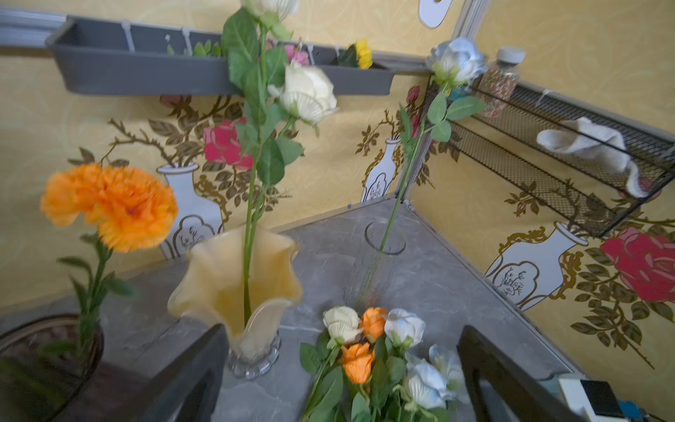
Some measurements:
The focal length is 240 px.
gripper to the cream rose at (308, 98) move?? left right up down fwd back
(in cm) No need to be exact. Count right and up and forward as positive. [-3, 7, 22]
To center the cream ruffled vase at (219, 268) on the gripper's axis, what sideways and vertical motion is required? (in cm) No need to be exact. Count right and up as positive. [-16, -13]
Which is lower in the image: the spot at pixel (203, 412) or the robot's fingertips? the spot at pixel (203, 412)
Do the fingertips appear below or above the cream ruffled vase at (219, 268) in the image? below
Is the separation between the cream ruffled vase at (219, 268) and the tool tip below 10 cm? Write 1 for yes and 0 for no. 0
